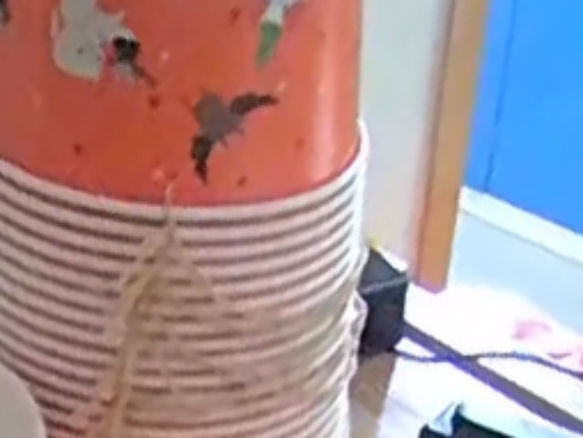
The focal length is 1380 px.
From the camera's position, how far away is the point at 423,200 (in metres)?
1.745

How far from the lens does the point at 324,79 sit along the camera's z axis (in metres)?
0.521

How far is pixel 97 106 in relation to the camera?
1.580 ft

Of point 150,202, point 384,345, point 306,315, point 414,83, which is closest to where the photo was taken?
point 150,202

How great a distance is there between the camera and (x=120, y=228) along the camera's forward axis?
49.0 centimetres

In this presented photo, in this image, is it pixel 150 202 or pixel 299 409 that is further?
pixel 299 409

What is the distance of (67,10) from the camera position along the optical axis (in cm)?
47.6

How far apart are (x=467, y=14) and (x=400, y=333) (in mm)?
845

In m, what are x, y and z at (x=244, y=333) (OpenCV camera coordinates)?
(-0.017, 0.042, 0.513)

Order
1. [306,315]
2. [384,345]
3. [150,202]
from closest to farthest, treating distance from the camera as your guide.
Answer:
[150,202], [306,315], [384,345]

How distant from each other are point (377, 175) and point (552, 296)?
1.131 m

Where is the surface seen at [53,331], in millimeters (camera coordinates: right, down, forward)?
(-89, 42, 518)

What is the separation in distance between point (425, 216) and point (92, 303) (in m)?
1.268

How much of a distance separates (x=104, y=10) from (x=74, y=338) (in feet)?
0.409

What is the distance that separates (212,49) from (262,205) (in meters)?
0.064

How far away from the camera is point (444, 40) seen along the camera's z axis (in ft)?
5.271

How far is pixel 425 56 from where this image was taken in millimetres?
1614

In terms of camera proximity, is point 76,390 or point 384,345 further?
point 384,345

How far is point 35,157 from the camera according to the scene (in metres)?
0.501

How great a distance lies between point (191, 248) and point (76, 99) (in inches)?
2.60

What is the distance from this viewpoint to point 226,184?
1.615 feet

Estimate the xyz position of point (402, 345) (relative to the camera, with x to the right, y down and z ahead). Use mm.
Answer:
(65, 74, 813)

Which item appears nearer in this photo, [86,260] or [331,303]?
[86,260]
